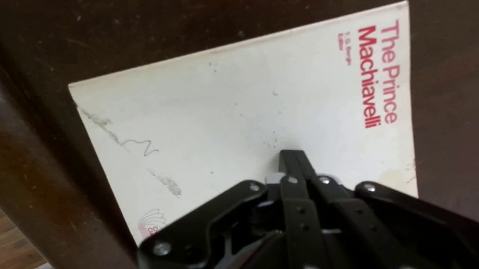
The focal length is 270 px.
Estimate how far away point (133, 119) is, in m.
0.165
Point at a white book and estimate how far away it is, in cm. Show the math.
Pixel: (193, 117)
Edge pixels: (105, 173), (410, 98)
Apparent span = √((410 − 105)² + (173 − 98)²) = 314 px
True span ≈ 19.6 cm
Distance = focal length × true span ÷ apparent span = 270 × 19.6 ÷ 314 = 16.9 cm
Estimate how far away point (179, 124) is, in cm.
16.6
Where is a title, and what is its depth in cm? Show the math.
Pixel: (371, 87)
Edge pixels: (361, 74), (399, 73)
Apparent span = √((399 − 361)² + (74 − 73)²) = 38 px
True span ≈ 2.3 cm
Distance = focal length × true span ÷ apparent span = 270 × 2.3 ÷ 38 = 16.3 cm
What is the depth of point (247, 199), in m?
0.112
